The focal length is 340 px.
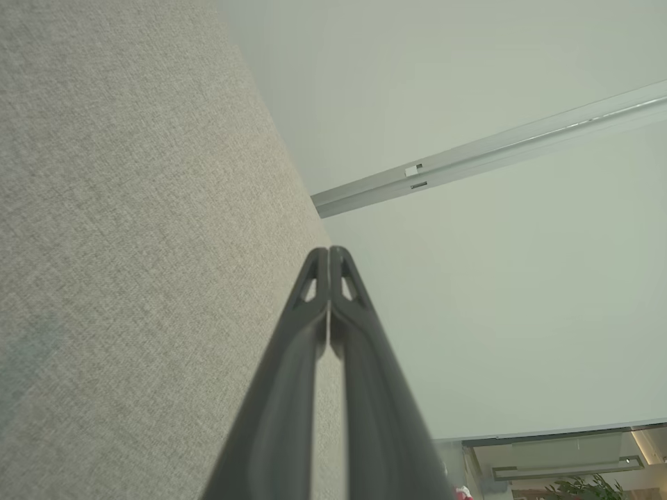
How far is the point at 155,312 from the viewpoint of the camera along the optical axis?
17.1 centimetres

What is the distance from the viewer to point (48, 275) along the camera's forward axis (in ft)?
0.423

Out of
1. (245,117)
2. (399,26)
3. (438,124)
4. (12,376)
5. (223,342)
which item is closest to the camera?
(12,376)

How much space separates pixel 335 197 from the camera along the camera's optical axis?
2.551ft

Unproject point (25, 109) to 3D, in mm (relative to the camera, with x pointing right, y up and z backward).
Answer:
(-132, 60, -132)

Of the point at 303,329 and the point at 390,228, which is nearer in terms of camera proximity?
the point at 303,329

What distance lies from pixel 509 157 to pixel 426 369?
2.135ft

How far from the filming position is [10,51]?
130mm

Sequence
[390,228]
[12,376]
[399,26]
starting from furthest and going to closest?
[390,228], [399,26], [12,376]

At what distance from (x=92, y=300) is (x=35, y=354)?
30 millimetres

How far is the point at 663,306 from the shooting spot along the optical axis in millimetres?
755

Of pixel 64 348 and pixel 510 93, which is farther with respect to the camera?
pixel 510 93

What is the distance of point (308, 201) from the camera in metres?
0.415

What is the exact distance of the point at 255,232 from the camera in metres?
0.274

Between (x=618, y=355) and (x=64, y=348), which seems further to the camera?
(x=618, y=355)

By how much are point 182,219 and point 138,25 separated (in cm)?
13.4

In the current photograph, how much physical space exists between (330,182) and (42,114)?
2.093ft

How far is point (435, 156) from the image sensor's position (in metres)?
0.685

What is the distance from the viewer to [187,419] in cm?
17.6

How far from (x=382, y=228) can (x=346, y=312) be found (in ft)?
2.426

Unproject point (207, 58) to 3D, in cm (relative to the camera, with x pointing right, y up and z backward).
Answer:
(-10.7, 16.4, -27.7)

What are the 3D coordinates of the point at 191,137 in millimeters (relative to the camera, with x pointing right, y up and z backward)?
(-98, 78, -228)

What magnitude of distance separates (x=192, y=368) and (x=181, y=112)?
167 mm
